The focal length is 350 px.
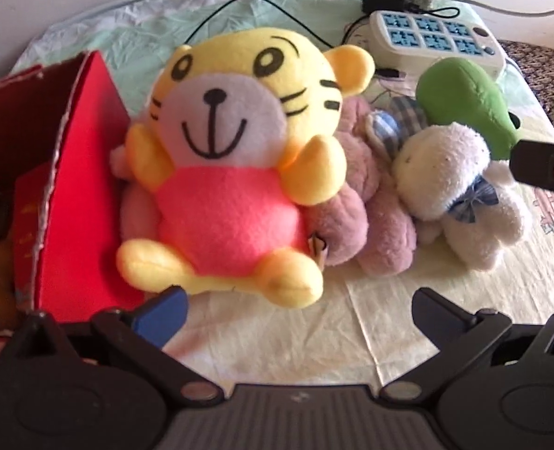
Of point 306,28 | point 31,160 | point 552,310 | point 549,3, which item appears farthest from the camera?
point 549,3

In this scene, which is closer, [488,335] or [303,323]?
[488,335]

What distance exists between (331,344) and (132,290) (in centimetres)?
14.6

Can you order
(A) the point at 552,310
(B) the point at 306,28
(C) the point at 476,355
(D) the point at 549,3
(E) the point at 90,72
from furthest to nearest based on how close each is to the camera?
(D) the point at 549,3
(B) the point at 306,28
(A) the point at 552,310
(E) the point at 90,72
(C) the point at 476,355

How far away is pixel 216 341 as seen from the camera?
0.786ft

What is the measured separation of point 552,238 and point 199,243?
0.311 m

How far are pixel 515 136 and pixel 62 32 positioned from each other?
640mm

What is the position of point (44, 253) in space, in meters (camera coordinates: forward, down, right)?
(0.134, 0.015, -0.108)

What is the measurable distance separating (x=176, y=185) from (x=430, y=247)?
0.650 feet

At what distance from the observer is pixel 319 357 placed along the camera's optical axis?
0.231 metres

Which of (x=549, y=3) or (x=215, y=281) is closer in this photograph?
(x=215, y=281)

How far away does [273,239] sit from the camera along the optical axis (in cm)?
19.3

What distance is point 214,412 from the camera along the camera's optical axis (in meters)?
0.056

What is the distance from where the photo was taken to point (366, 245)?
23.4 cm

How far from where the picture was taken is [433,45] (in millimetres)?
324

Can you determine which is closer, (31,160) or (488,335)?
(488,335)

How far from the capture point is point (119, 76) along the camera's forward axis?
0.369 m

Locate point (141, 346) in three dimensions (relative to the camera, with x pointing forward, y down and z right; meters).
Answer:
(0.079, 0.031, -0.034)

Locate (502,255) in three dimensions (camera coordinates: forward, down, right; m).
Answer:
(0.230, 0.026, 0.175)

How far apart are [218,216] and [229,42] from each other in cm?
10.2

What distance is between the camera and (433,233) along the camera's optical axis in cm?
25.3

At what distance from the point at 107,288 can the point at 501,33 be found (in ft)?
2.736

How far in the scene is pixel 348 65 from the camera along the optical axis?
194mm
